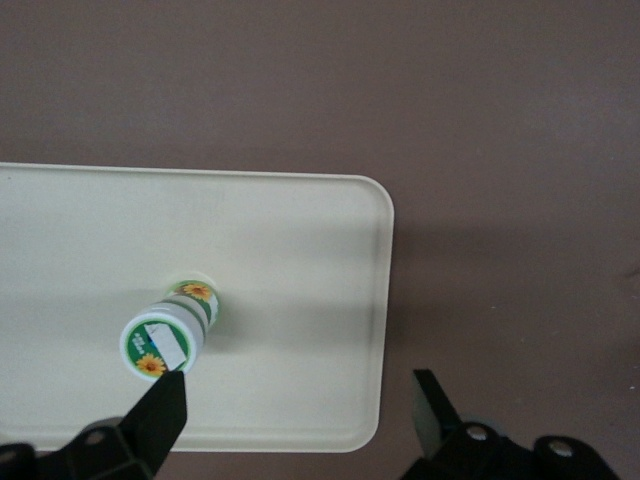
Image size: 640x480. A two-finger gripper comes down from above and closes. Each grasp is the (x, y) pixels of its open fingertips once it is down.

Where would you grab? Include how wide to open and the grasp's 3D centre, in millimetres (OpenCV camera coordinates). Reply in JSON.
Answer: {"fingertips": [[134, 298], [211, 357]], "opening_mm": 74, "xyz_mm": [-117, 68, 297]}

